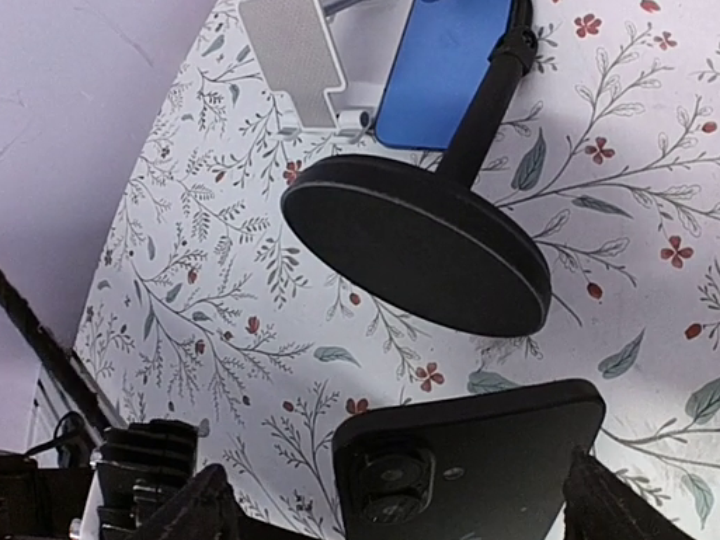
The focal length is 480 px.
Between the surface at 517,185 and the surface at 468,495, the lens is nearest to the surface at 468,495.
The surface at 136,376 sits 37.3 centimetres from the camera.
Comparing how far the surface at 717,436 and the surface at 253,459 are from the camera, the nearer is the surface at 717,436.
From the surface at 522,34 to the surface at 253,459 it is 29.6 centimetres.
